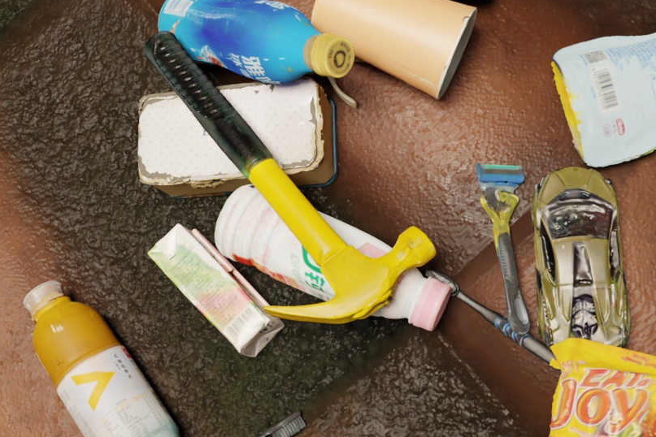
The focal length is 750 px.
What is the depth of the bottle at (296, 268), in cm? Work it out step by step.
Edge pixels: (220, 211), (444, 309)
Physical size ≈ 20.3 cm
Size in the image = sqrt((444 - 220)^2 + (309 - 211)^2) = 244 px
Depth = focal length * physical size / size in the image = 750 * 20.3 / 244 = 62.4 cm
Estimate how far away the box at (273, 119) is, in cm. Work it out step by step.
Edge pixels: (137, 147), (335, 130)
Physical size ≈ 17.6 cm
Size in the image = sqrt((335 - 137)^2 + (147 - 130)^2) = 199 px
Depth = focal length * physical size / size in the image = 750 * 17.6 / 199 = 66.3 cm
